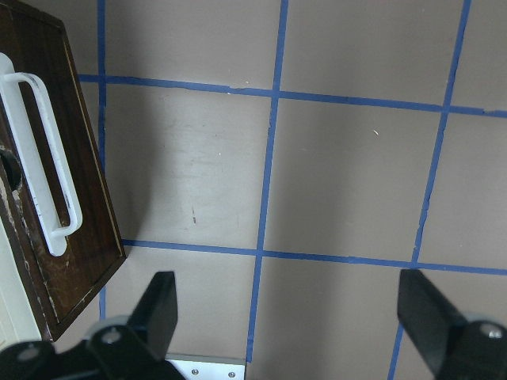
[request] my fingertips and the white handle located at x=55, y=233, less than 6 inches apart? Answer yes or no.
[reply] no
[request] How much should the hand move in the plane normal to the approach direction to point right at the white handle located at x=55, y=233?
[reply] left 8.8 inches / down 2.1 inches
